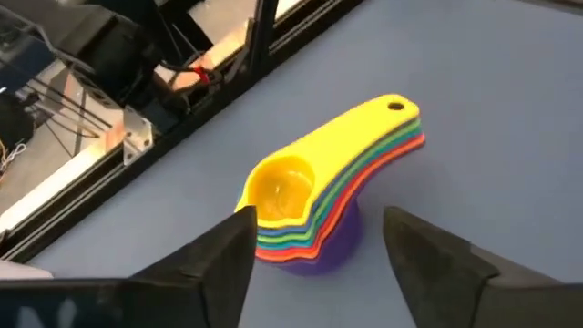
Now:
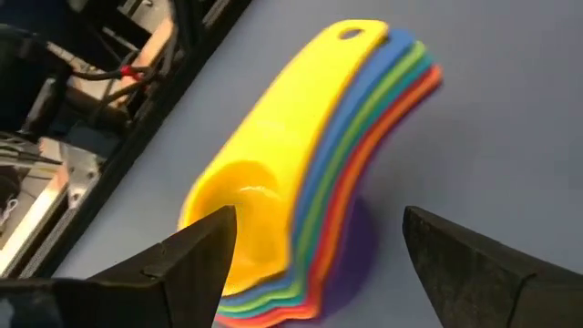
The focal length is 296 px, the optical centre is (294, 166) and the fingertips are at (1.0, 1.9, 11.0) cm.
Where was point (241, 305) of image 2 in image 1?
[271, 238]
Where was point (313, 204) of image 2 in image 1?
[331, 197]
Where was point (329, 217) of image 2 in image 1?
[337, 204]
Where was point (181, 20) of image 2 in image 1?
[253, 45]
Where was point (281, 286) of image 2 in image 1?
[299, 230]
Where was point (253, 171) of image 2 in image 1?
[300, 164]
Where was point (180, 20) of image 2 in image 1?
[252, 45]
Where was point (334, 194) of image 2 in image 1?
[344, 192]
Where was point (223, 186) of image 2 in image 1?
[278, 167]
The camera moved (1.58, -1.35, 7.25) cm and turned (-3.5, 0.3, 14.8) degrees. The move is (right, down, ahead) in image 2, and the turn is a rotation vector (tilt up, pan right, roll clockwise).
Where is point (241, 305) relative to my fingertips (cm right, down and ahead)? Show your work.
In image 1: (271, 238)
Lens distortion: small
Without the rotation = (271, 238) rotated by (3.5, -0.3, -14.8) degrees = (286, 223)
Parallax in y = 223 − 305 = -82 px
Pixels from centre = 223 − 166 = 57 px
Depth = (focal length × move down − pixels from centre × move ahead) / parallax = (296 × (-1.35) − 57 × 7.25) / (-82) = (-399.6 − 413.25) / (-82) = -812.85 / (-82) = 9.9 cm
Right of the camera = (x − centre x) × depth / focal length = (241 − 294) × 9.9 / 296 = -1.8 cm
Down from the camera = (y − centre y) × depth / focal length = (305 − 166) × 9.9 / 296 = 4.6 cm
From the fingertips = (right, down, depth) − fingertips = (-1.8, 4.6, 9.9) − (1.0, 1.9, 11.0) = (-2.8, 2.7, -1.1) cm
Is that point where the fingertips would close? no
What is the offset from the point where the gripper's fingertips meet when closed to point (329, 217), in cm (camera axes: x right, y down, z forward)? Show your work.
In image 1: (337, 204)
Lens distortion: small
Without the rotation = (337, 204) rotated by (3.5, -0.3, -14.8) degrees = (341, 174)
Parallax in y = 174 − 217 = -43 px
Pixels from centre = 174 − 166 = 8 px
Depth = (focal length × move down − pixels from centre × move ahead) / parallax = (296 × (-1.35) − 8 × 7.25) / (-43) = (-399.6 − 58) / (-43) = -457.6 / (-43) = 10.6 cm
Right of the camera = (x − centre x) × depth / focal length = (329 − 294) × 10.6 / 296 = 1.3 cm
Down from the camera = (y − centre y) × depth / focal length = (217 − 166) × 10.6 / 296 = 1.8 cm
From the fingertips = (right, down, depth) − fingertips = (1.3, 1.8, 10.6) − (1.0, 1.9, 11.0) = (0.3, -0.1, -0.4) cm
Is that point where the fingertips would close? yes
